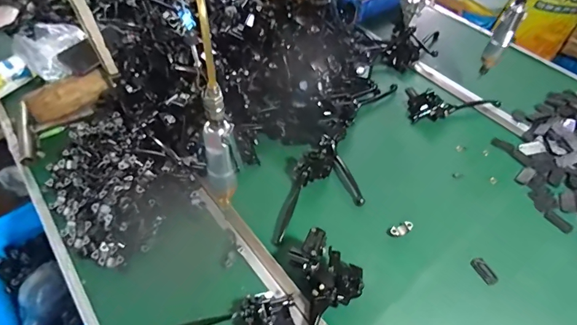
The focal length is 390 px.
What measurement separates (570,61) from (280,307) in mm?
2330

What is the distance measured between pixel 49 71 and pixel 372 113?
0.818m

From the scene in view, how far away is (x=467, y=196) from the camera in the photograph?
78.6 cm

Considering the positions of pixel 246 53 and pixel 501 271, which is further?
pixel 246 53

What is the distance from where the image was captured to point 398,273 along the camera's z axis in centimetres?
70.5

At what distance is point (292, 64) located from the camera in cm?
102.8

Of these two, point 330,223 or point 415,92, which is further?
point 415,92

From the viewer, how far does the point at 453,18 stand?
1.167 metres

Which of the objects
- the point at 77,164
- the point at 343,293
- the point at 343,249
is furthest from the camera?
the point at 77,164

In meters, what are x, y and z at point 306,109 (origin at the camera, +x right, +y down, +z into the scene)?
(0.041, -0.121, 0.876)

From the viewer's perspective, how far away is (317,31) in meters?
1.085

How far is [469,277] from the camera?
2.214 feet

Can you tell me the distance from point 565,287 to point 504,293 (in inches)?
4.09

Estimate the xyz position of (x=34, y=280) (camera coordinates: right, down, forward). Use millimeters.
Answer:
(-610, 282, 965)

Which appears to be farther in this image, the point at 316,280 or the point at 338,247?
the point at 338,247

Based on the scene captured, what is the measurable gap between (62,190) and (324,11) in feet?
2.721

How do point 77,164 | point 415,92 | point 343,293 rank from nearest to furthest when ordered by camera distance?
point 343,293 → point 77,164 → point 415,92

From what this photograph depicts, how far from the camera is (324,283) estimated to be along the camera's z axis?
0.634 m

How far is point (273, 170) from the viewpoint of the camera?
2.826 feet

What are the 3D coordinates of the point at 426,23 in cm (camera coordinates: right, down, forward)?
(41.7, -41.7, 113.8)

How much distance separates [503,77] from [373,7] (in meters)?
0.442

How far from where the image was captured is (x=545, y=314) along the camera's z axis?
2.040 feet

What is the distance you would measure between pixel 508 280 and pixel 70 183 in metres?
0.873
